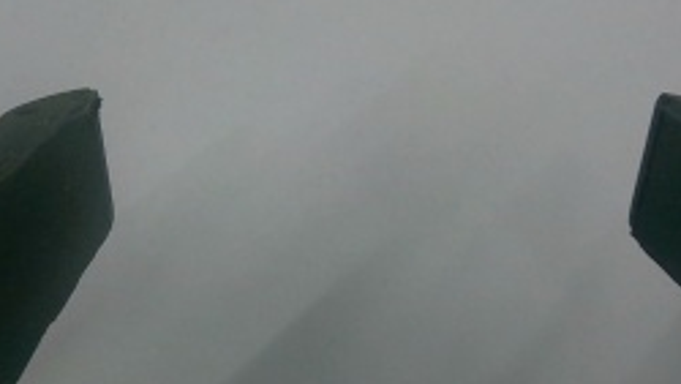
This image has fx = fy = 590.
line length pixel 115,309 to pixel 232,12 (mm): 101
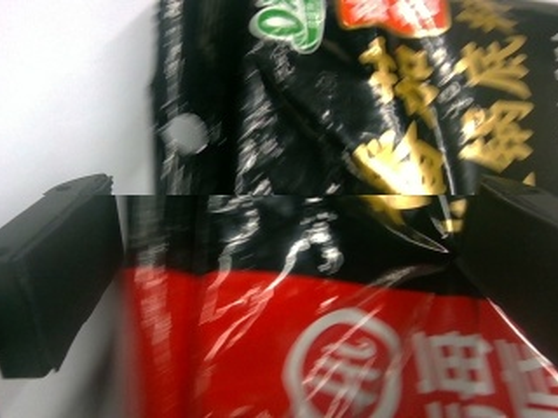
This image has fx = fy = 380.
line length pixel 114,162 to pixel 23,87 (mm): 40
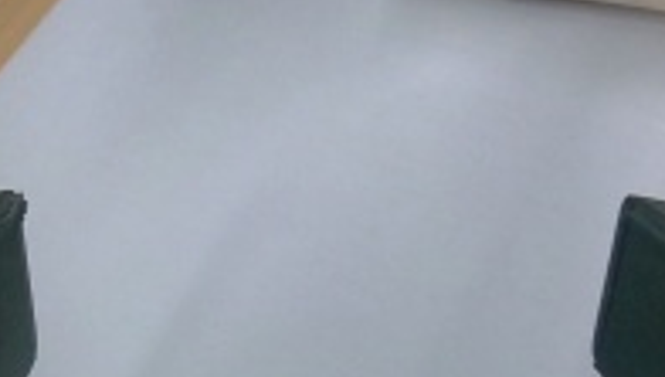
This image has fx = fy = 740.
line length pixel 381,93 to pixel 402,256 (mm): 73
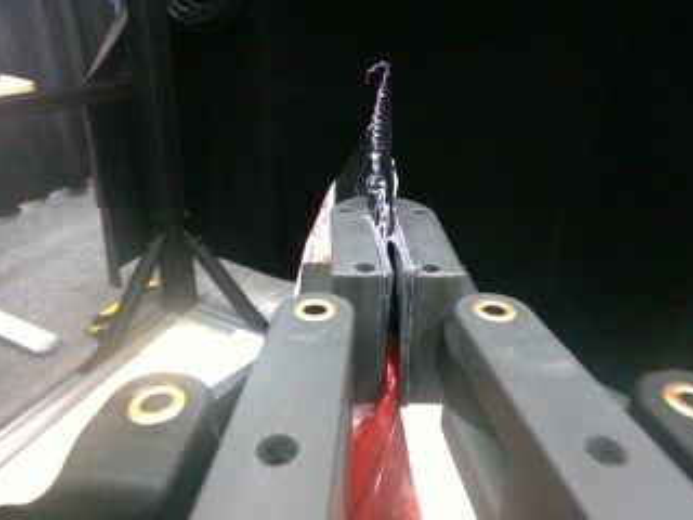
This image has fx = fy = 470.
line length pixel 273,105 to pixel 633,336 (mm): 1059
